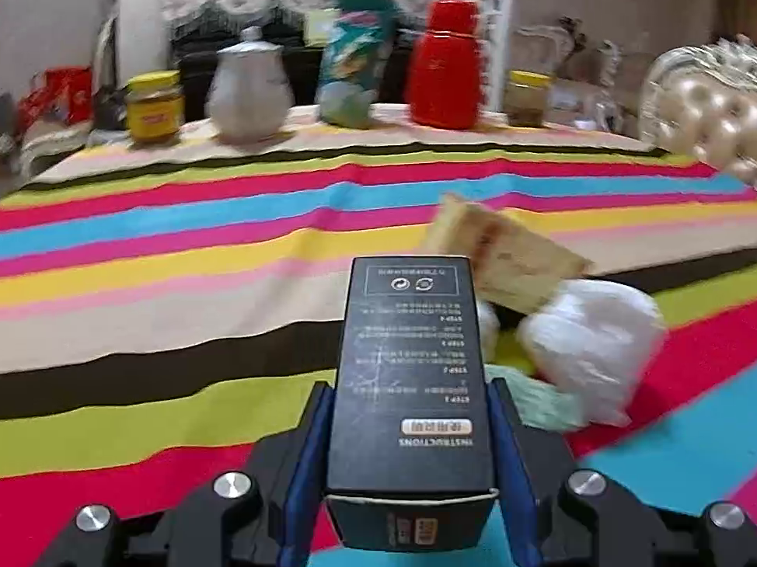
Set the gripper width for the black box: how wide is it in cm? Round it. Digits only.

4

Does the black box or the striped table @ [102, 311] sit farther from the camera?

striped table

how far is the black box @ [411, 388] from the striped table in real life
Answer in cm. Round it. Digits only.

28

